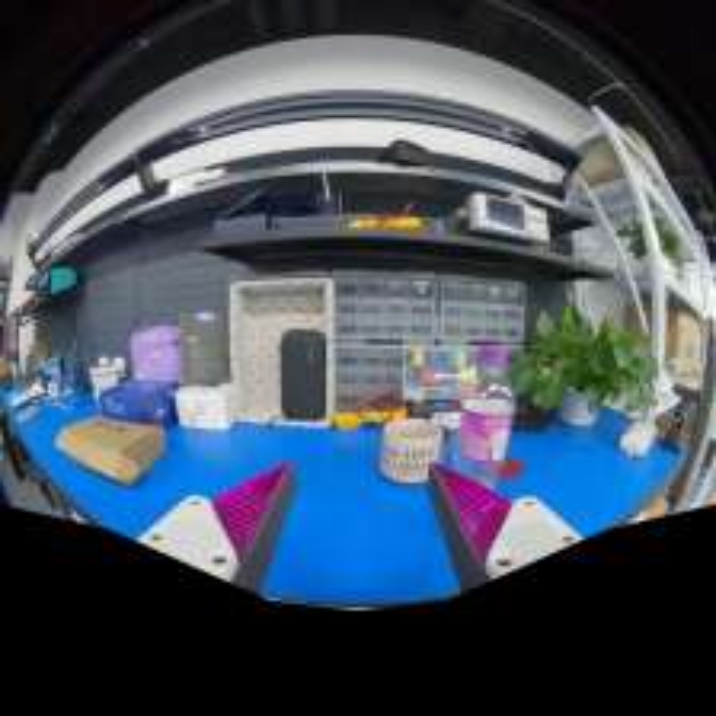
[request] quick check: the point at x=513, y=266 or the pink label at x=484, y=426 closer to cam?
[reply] Out of the point at x=513, y=266 and the pink label at x=484, y=426, closest to the camera is the pink label at x=484, y=426.
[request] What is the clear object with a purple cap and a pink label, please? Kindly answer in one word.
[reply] Bottle
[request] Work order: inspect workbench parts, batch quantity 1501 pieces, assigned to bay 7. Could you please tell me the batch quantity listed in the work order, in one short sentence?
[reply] The batch quantity listed is 1501 pieces.
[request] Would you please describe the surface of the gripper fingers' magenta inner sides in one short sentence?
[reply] The magenta inner sides have a ridged texture.
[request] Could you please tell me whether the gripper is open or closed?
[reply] It is open.
